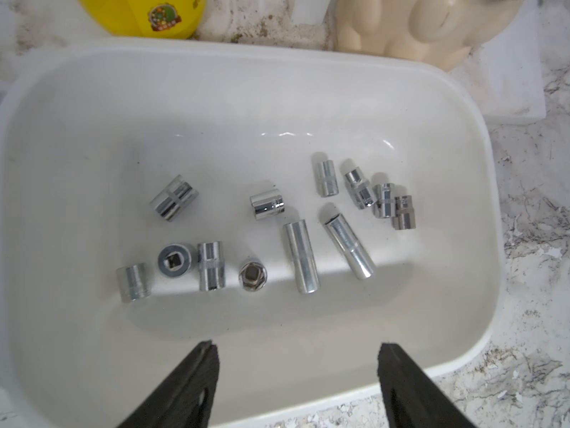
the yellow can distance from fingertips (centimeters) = 17.3
